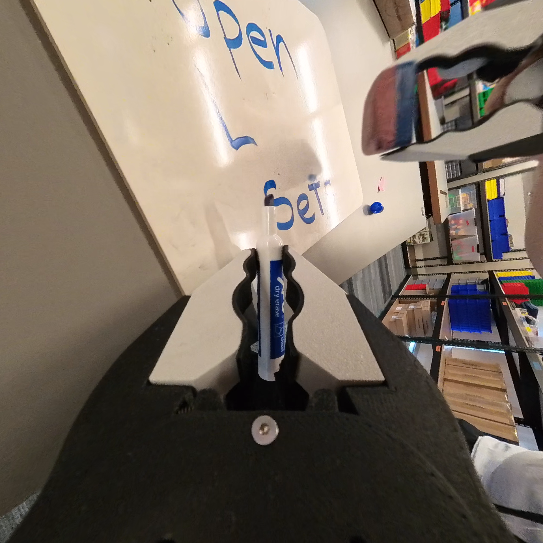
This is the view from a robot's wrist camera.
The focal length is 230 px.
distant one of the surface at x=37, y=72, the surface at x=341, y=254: the surface at x=341, y=254
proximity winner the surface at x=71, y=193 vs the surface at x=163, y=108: the surface at x=71, y=193
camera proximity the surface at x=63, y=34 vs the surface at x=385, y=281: the surface at x=63, y=34
